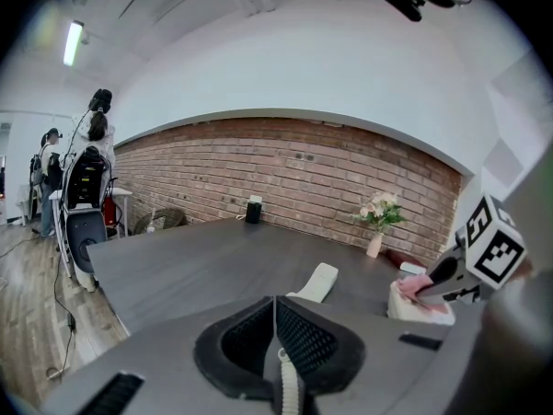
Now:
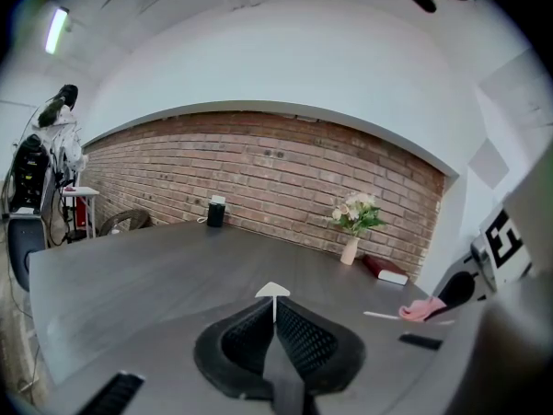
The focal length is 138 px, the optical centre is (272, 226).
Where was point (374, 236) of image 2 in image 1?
[396, 233]
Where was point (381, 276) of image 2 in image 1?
[402, 267]
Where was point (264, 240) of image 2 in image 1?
[298, 235]
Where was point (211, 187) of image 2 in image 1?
[246, 187]
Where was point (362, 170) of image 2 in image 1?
[385, 171]
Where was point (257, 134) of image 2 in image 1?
[287, 139]
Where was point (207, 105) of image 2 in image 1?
[240, 112]
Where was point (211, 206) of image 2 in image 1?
[249, 205]
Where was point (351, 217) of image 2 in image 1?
[376, 214]
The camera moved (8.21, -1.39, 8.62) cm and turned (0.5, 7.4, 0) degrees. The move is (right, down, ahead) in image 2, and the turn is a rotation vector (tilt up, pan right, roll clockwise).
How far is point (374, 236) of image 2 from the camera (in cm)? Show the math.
In image 1: (396, 233)
Lens distortion: too large to triangulate
Estimated depth ≈ 66.7 cm
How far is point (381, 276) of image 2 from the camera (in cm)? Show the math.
In image 1: (402, 267)
Lens distortion: too large to triangulate
Estimated depth ≈ 47.8 cm
